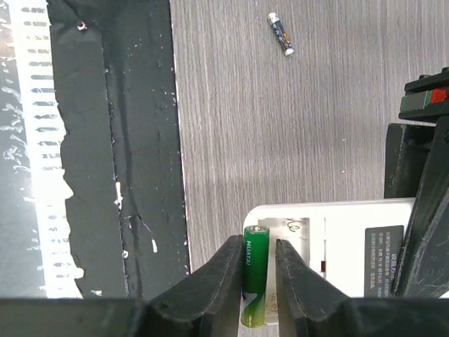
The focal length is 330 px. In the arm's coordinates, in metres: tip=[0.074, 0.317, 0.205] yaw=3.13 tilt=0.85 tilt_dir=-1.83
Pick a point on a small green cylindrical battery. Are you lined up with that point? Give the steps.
Small green cylindrical battery: at (257, 234)
Spot straight below the gripper: (258, 242)
Offset right in the image: about -0.004 m
Offset up in the image: about 0.006 m
Image right, in the arm's axes = (cos(yaw), sin(yaw)) = (cos(3.13), sin(3.13)) = (-1.000, 0.012)
Image up, in the arm's axes = (-sin(yaw), cos(yaw)) = (-0.012, -1.000)
Move = offset right * image right + offset up * image up = -0.004 * (-1.000, 0.012) + 0.006 * (-0.012, -1.000) = (0.004, -0.006) m
New position = tip + move = (0.074, 0.317) + (0.004, -0.006) = (0.078, 0.311) m
Length of the move = sqrt(0.004^2 + (-0.006)^2) = 0.007 m
Lined up (within 0.02 m)? 0.007 < 0.02, so yes
